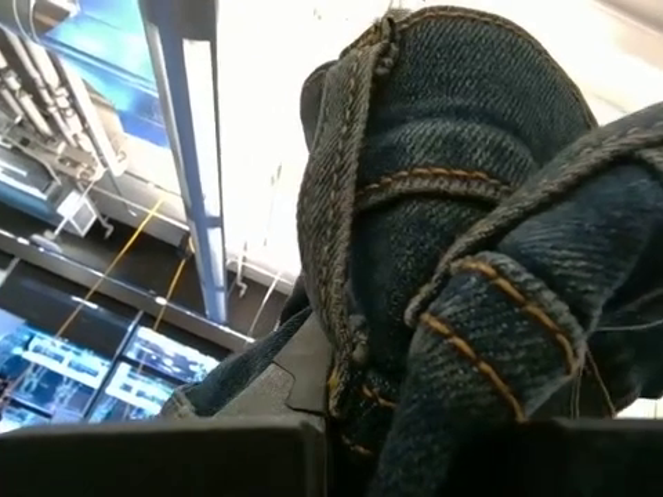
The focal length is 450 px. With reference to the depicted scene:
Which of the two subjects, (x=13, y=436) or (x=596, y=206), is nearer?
(x=13, y=436)

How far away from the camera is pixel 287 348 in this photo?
0.082 meters

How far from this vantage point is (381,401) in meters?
0.070

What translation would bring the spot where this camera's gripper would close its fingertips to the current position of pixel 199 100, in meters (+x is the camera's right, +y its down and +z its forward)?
(-0.287, -0.334, 0.830)

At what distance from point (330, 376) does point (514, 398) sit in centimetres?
2.7

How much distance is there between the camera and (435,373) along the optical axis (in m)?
0.060

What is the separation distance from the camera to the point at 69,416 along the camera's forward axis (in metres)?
3.209

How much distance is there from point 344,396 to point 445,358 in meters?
0.019

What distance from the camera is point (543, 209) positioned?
67mm

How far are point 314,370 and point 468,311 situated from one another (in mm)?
27

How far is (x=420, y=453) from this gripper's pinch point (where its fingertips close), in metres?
0.051

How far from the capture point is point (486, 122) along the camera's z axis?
0.084 m

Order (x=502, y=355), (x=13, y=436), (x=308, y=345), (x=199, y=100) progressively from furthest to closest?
(x=199, y=100) > (x=308, y=345) > (x=502, y=355) > (x=13, y=436)

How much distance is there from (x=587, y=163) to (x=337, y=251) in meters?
0.041

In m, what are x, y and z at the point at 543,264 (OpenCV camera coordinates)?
(0.029, 0.002, 0.062)

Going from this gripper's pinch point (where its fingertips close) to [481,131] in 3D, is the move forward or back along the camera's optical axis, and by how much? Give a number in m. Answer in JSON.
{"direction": "back", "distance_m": 0.027}

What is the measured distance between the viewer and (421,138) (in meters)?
0.082

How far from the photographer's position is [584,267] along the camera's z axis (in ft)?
0.205

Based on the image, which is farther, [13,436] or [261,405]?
[261,405]

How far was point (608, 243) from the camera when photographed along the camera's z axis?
6.4 centimetres

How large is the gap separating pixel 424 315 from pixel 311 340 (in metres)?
0.027

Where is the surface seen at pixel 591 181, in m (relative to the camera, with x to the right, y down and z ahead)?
(0.039, -0.010, 0.068)

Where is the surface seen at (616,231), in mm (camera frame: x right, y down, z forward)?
(41, -2, 64)

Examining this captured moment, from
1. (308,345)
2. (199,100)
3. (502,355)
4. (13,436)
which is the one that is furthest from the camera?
(199,100)

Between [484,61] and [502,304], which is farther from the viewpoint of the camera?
[484,61]

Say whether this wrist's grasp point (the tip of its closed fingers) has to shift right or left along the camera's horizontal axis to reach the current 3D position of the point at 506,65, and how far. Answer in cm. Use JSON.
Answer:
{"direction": "right", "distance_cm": 2.7}

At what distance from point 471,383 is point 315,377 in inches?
0.94
